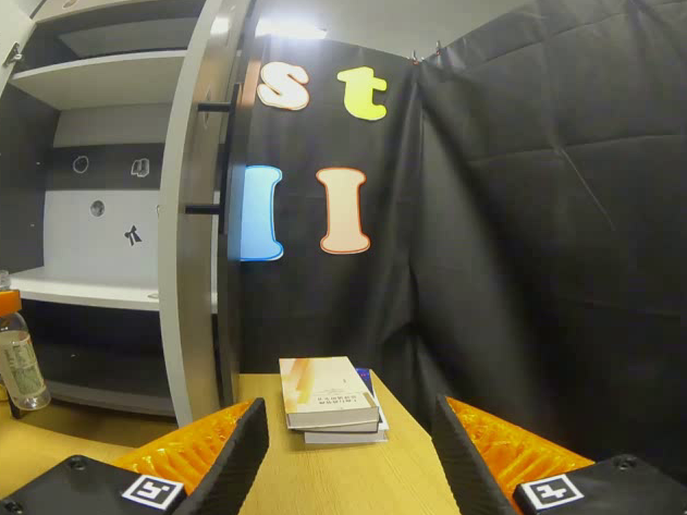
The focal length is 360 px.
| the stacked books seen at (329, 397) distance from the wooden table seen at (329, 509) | 10.3 inches |
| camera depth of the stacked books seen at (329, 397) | 25.2 inches |
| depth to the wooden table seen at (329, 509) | 16.6 inches |
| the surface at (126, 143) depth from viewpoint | 26.0 inches |
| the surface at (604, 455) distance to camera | 19.6 inches |
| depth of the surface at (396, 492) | 18.5 inches |
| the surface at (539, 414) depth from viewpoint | 27.3 inches |
